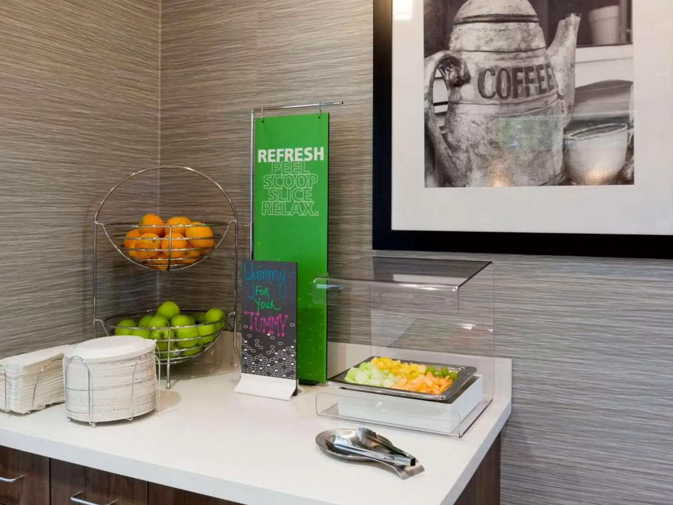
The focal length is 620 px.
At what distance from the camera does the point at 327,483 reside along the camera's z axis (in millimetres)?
1071

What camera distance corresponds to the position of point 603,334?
1460mm

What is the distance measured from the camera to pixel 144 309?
2026mm

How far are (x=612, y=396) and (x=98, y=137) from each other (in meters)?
1.57

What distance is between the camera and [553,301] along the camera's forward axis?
152 centimetres

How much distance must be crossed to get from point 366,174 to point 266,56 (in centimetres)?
51

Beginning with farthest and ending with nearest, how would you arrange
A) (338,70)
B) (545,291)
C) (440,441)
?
(338,70) → (545,291) → (440,441)

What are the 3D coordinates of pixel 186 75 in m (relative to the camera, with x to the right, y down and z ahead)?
(-0.49, -0.58, 2.05)

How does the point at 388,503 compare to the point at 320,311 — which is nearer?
the point at 388,503

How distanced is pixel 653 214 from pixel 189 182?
1367 millimetres

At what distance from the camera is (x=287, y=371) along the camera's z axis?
63.8 inches

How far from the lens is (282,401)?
5.23ft

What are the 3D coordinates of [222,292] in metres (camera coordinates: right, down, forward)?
(-0.37, 0.13, 1.99)

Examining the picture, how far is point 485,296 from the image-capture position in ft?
5.16

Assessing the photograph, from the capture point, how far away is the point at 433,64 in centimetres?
164

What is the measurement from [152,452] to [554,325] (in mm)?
978

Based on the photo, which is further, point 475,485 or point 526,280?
point 526,280

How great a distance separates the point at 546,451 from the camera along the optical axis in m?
1.51

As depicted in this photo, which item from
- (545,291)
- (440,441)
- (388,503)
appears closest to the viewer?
(388,503)

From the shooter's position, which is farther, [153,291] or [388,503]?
[153,291]

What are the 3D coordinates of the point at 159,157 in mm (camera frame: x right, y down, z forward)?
(-595, -317, 2094)

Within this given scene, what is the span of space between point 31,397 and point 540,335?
124 centimetres

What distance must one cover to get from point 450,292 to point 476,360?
0.25 meters
